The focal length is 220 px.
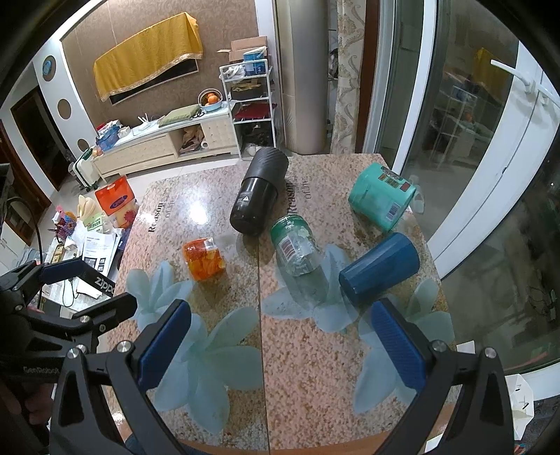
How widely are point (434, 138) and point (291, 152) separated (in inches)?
51.72

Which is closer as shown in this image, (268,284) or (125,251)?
(268,284)

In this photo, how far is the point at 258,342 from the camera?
0.960 feet

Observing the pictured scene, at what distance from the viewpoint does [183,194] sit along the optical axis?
0.48 metres

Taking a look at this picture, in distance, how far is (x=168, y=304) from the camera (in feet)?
1.09

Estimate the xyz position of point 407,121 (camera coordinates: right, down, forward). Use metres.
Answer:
(0.611, -0.572, 0.802)

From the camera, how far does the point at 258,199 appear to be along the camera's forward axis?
1.167 feet

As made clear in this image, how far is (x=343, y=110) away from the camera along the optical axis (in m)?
1.24

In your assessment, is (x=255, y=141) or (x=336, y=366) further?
(x=255, y=141)

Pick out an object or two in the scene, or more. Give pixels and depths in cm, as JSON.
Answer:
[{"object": "teal container", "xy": [381, 196], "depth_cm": 31.5}, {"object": "orange jar", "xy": [204, 259], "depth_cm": 31.3}, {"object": "green lid", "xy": [289, 223], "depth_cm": 32.4}, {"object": "black flask", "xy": [258, 190], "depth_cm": 36.1}, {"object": "dark blue cup", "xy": [379, 268], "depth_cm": 27.6}]

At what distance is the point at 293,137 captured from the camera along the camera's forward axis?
159.2 centimetres

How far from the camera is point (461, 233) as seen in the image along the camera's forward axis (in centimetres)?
54.9

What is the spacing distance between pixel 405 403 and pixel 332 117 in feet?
6.31

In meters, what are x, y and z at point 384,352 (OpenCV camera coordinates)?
(0.154, 0.173, 0.264)

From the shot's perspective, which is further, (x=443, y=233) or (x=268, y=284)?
(x=443, y=233)

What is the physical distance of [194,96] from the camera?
1.53 meters

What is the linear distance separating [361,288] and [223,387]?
0.25 metres

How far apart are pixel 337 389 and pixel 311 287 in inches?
6.64
